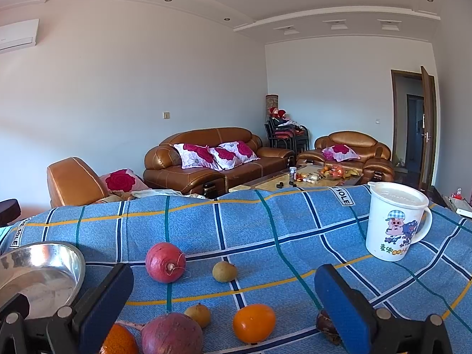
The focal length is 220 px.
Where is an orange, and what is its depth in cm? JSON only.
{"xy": [253, 322], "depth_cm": 16.3}
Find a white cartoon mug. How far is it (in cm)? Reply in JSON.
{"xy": [398, 206], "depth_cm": 21.4}
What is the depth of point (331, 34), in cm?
283.2
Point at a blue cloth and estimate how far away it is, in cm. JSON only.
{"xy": [277, 237], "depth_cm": 31.4}
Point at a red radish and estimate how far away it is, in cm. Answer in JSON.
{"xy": [164, 258], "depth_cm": 23.9}
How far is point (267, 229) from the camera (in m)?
0.317
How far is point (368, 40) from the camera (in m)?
2.449
